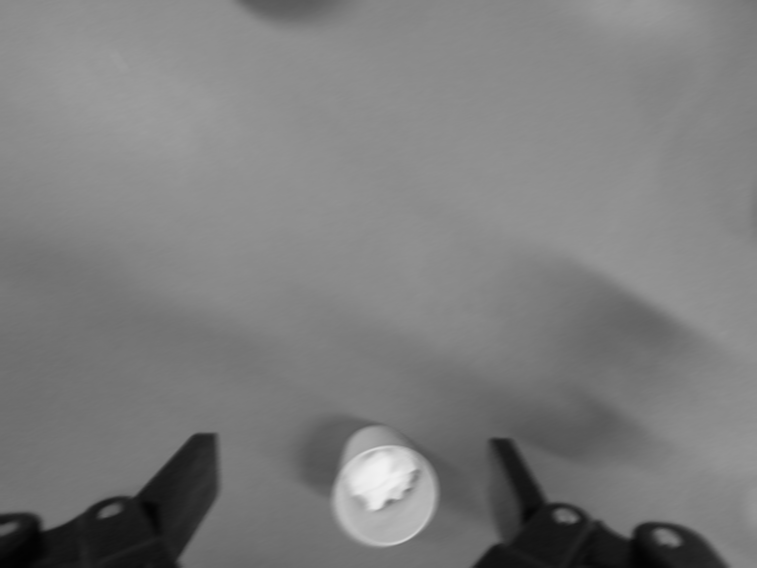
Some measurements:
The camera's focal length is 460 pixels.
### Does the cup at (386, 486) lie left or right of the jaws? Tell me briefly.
The cup at (386, 486)? right.

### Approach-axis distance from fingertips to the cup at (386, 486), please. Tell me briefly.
21.2 cm forward.

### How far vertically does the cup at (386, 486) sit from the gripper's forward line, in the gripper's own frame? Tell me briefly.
Should be 12.4 cm down.

